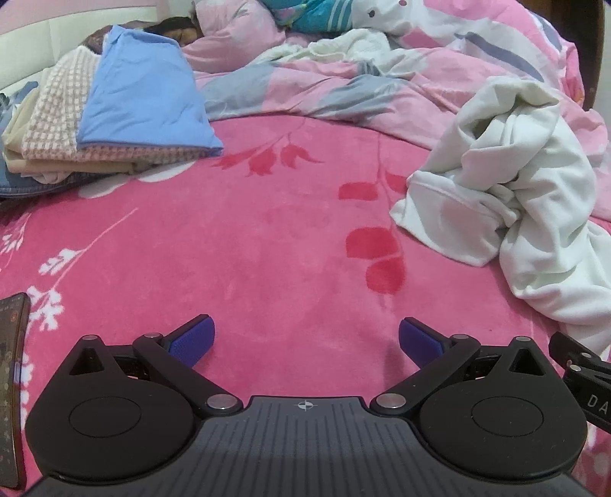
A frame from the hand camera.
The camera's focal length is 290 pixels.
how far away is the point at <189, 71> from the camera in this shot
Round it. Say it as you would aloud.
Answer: forty-two centimetres
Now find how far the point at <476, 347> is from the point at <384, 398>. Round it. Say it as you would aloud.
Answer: four centimetres
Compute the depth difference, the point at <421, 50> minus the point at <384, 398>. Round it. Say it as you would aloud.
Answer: thirty-nine centimetres
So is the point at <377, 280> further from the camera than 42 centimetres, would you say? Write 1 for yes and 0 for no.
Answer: 0
